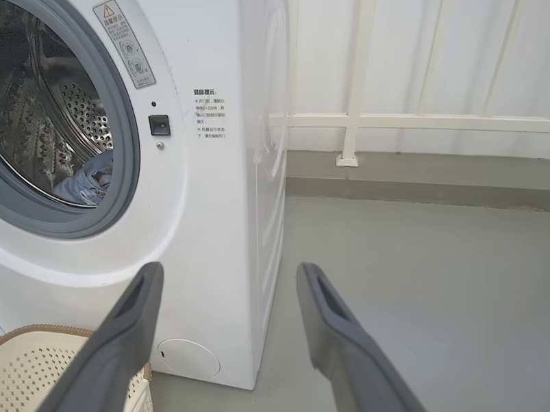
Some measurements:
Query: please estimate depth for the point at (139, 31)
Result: 0.293 m
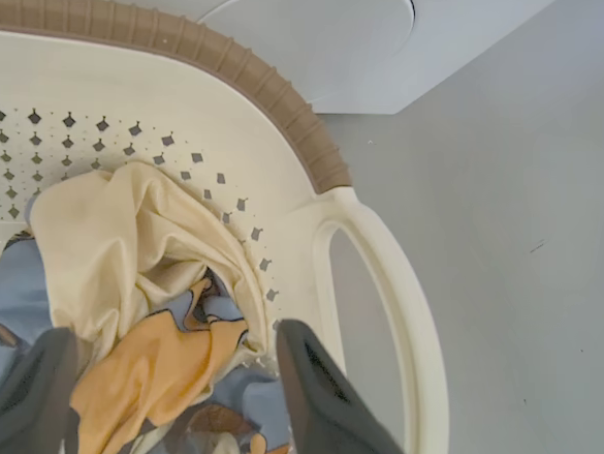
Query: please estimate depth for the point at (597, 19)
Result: 0.505 m
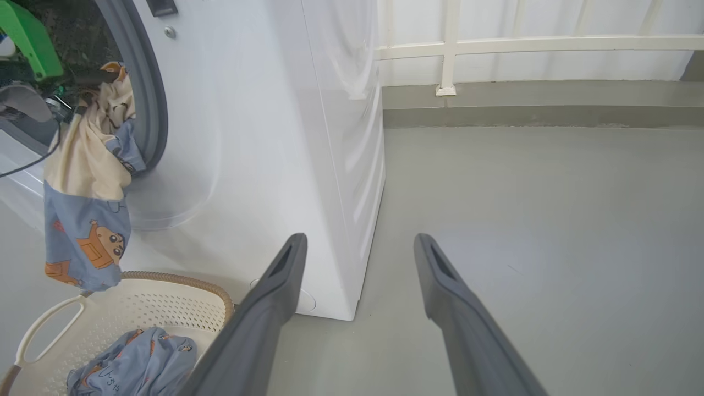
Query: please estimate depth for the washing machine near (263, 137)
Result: 0.220 m
